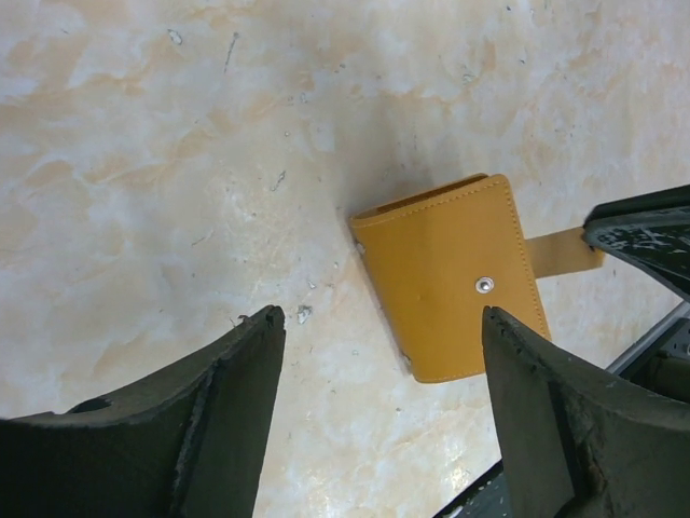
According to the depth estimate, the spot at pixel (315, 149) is 224 mm from the camera.
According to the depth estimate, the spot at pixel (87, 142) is 173 mm from the camera.
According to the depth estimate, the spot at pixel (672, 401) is 74 mm from the camera.
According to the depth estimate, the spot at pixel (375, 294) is 253 mm from the camera.
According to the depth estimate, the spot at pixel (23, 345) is 169 mm from the camera.
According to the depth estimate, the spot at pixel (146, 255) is 188 mm from the camera.
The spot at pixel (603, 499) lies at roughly 65 mm from the camera.
